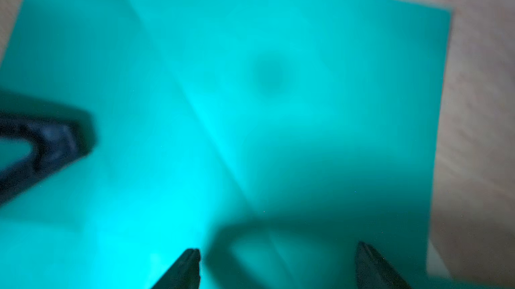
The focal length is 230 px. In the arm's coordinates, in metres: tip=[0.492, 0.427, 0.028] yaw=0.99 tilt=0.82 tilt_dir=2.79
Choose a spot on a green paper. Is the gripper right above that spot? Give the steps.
Green paper: at (253, 81)
Spot straight below the gripper: (277, 256)
Error right in the picture ≈ -0.008 m
Error up in the picture ≈ 0.075 m
Picture right, in the arm's axes = (cos(yaw), sin(yaw)) = (cos(0.99), sin(0.99)) = (0.549, 0.836)
Picture up, in the arm's axes = (-sin(yaw), cos(yaw)) = (-0.836, 0.549)
Move = error right * picture right + error up * picture up = -0.008 * (0.549, 0.836) + 0.075 * (-0.836, 0.549) = (-0.067, 0.034) m
Goal = tip + move = (0.492, 0.427) + (-0.067, 0.034) = (0.425, 0.461) m
Length of the move = sqrt((-0.067)^2 + 0.034^2) = 0.075 m
Lined up (within 0.02 m)? 0.075 >= 0.02, so no
